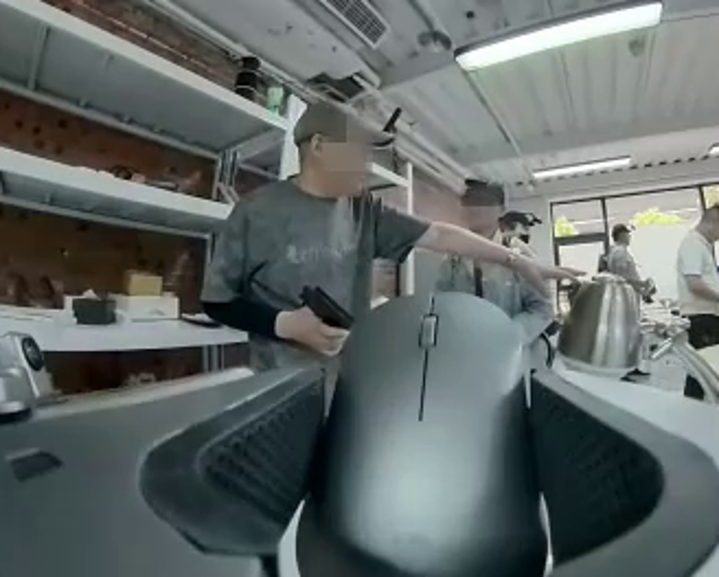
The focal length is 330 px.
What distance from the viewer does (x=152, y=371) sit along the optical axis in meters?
1.545

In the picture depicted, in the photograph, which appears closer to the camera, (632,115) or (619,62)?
(619,62)

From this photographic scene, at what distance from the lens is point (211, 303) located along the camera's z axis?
2.983ft

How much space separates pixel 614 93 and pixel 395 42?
211.4cm

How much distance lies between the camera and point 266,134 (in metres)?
1.395

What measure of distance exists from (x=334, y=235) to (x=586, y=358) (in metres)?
0.804

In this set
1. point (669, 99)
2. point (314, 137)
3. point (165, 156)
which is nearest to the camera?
point (314, 137)

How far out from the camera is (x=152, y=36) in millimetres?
1349

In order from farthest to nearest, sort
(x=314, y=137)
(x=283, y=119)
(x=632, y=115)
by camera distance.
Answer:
1. (x=632, y=115)
2. (x=283, y=119)
3. (x=314, y=137)

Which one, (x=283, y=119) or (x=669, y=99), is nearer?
(x=283, y=119)

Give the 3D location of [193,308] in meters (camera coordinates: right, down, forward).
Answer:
(-0.847, 0.122, 1.717)

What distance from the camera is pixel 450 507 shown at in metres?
0.080

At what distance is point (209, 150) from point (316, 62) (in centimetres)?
86.3

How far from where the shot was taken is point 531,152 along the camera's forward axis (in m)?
3.261

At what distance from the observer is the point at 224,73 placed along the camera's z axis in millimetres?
1701

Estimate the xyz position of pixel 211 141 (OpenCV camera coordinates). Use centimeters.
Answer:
(-75.8, -68.5, 152.2)

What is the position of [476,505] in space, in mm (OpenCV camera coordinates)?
(27, 58, 79)

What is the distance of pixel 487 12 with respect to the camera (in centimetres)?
152.0

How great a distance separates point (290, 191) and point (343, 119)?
0.248 meters

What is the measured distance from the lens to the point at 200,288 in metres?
1.734

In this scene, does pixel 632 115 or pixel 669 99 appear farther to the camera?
pixel 632 115

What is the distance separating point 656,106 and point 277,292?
148.41 inches

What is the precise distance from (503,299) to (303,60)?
5.956 ft
